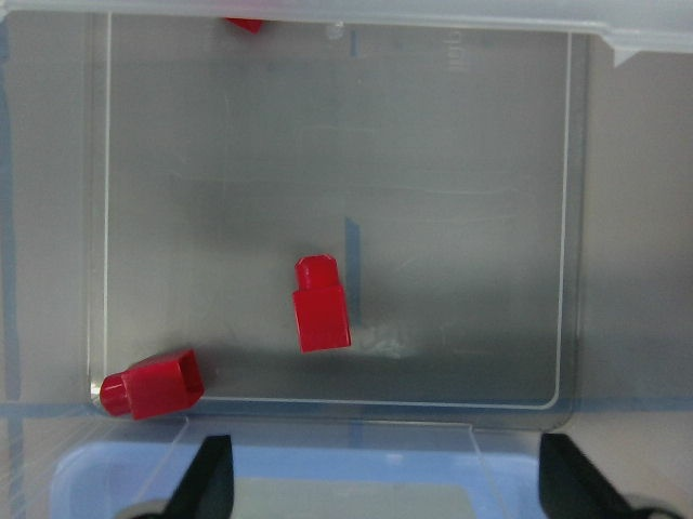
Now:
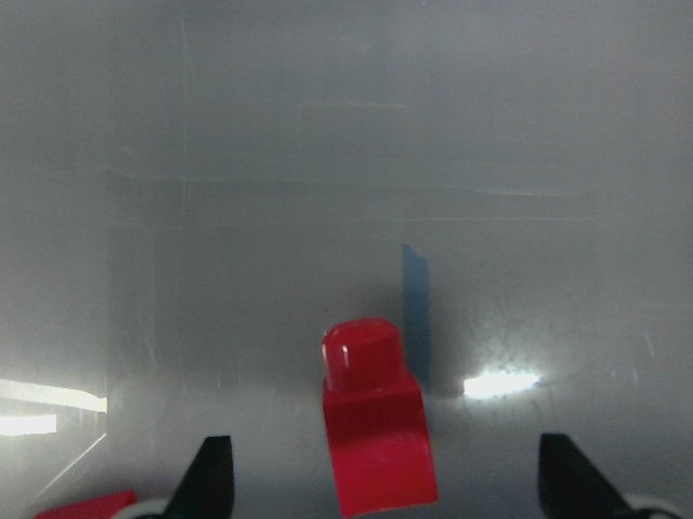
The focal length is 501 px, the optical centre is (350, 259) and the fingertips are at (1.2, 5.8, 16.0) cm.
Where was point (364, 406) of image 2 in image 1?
[314, 296]
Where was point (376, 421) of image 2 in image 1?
[320, 303]
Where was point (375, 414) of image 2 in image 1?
[319, 300]
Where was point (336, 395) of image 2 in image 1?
[300, 291]
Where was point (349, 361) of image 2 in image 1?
[308, 275]
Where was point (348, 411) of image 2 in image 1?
[305, 298]
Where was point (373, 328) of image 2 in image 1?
[321, 258]
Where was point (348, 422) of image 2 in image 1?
[305, 303]
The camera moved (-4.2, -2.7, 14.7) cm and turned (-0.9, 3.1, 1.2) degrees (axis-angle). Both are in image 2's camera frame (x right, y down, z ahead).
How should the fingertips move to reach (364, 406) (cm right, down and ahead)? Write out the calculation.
Match in image 1: (314, 296)
Lens distortion: small
Without the rotation = (314, 296) rotated by (0.9, -3.1, -1.2) degrees = (287, 289)
Disparity in y = 289 - 406 = -117 px
Pixels from centre = 289 - 259 = 30 px
Depth = (focal length * move down - pixels from centre * move ahead) / disparity = (501 * (-2.7) - 30 * 14.7) / (-117) = (-1352.7 - 441) / (-117) = -1793.7 / (-117) = 15.3 cm
Right of the camera = (x - centre x) * depth / focal length = (364 - 350) * 15.3 / 501 = 0.4 cm
Down from the camera = (y - centre y) * depth / focal length = (406 - 259) * 15.3 / 501 = 4.5 cm
Offset = (right, down, depth) - fingertips = (0.4, 4.5, 15.3) - (1.2, 5.8, 16.0) = (-0.8, -1.3, -0.7) cm
Is that point where the fingertips would close? maybe
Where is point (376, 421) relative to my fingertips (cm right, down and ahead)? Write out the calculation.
Match in image 1: (320, 303)
Lens distortion: small
Without the rotation = (320, 303) rotated by (0.9, -3.1, -1.2) degrees = (294, 296)
Disparity in y = 296 - 421 = -125 px
Pixels from centre = 296 - 259 = 37 px
Depth = (focal length * move down - pixels from centre * move ahead) / disparity = (501 * (-2.7) - 37 * 14.7) / (-125) = (-1352.7 - 543.9) / (-125) = -1896.6 / (-125) = 15.2 cm
Right of the camera = (x - centre x) * depth / focal length = (376 - 350) * 15.2 / 501 = 0.8 cm
Down from the camera = (y - centre y) * depth / focal length = (421 - 259) * 15.2 / 501 = 4.9 cm
Offset = (right, down, depth) - fingertips = (0.8, 4.9, 15.2) - (1.2, 5.8, 16.0) = (-0.4, -0.9, -0.8) cm
Is that point where the fingertips would close? maybe
